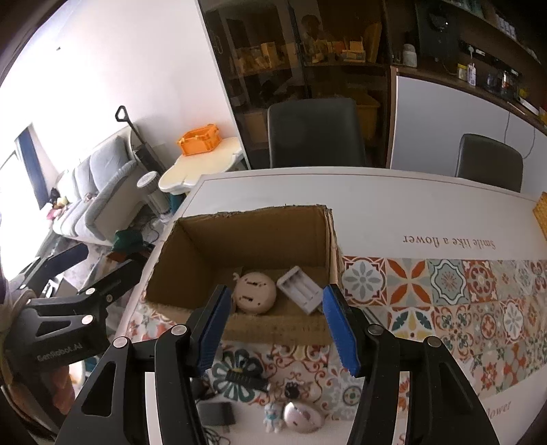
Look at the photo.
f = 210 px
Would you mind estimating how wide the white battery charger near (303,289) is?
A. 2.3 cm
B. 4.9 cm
B
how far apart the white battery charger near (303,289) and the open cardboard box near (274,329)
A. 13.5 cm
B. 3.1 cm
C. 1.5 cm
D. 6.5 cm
A
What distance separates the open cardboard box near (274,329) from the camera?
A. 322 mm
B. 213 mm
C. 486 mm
B
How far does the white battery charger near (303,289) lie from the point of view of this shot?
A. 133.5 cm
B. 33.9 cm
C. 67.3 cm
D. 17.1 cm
B
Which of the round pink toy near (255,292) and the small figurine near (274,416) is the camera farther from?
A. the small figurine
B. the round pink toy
B
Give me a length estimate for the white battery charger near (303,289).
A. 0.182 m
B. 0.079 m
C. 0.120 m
B
